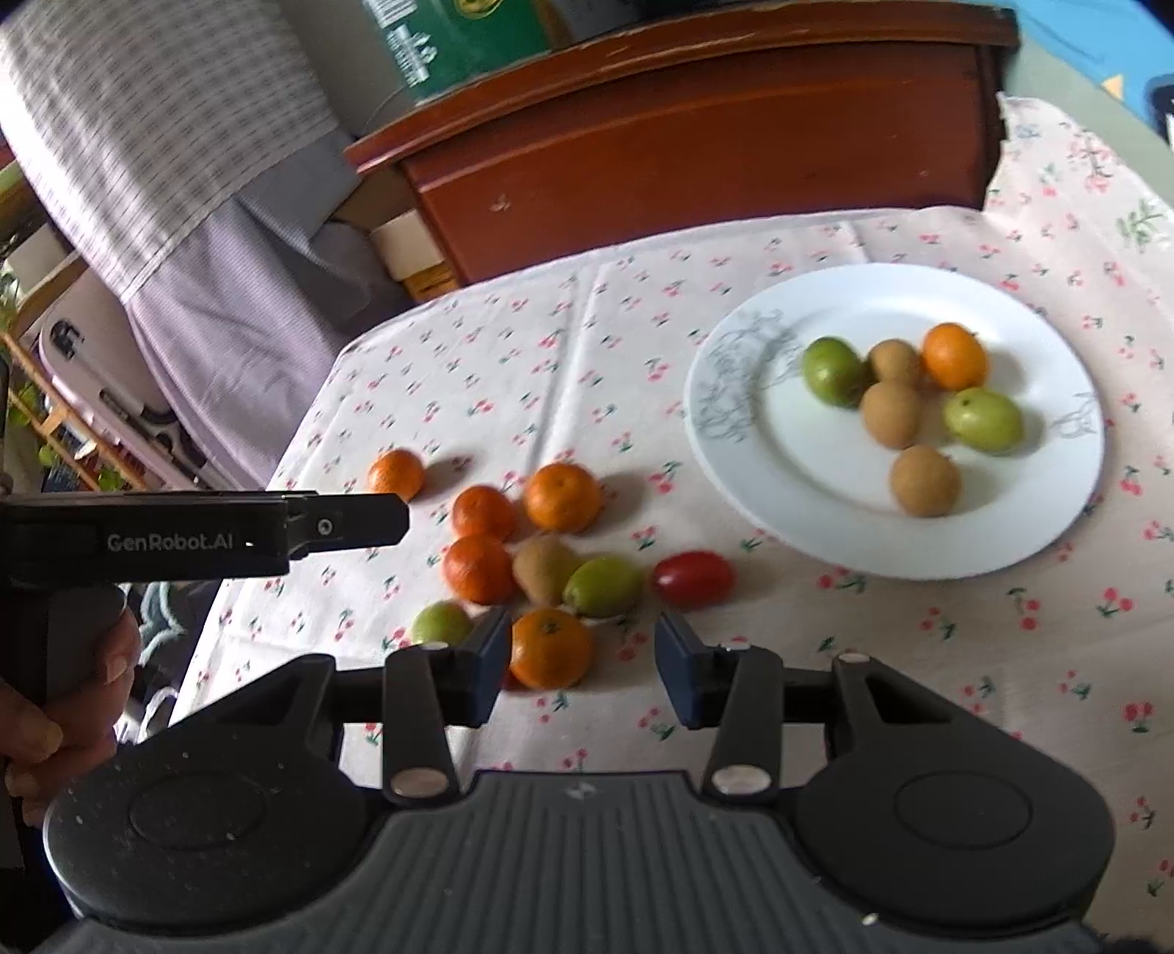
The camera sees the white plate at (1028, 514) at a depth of 15.4 cm.
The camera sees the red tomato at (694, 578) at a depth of 19.3 cm.
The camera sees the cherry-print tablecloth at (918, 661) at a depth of 15.3 cm.
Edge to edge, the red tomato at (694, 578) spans 3.1 cm.
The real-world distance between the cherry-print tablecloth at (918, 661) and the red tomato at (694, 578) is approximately 8.7 cm.
